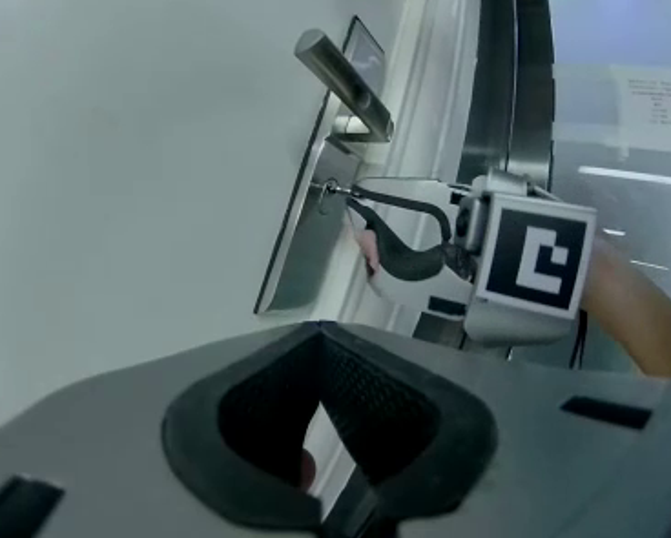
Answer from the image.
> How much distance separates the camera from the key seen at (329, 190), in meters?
Somewhere near 0.264 meters.
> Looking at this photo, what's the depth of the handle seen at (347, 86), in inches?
Looks like 6.5 inches.
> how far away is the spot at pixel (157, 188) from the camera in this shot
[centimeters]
Estimated at 15.2 centimeters.
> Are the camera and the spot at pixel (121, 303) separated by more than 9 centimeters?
Yep.
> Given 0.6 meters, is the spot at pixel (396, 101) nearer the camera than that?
Yep.
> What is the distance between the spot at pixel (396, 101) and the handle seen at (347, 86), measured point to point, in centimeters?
They're about 15.4 centimeters apart.
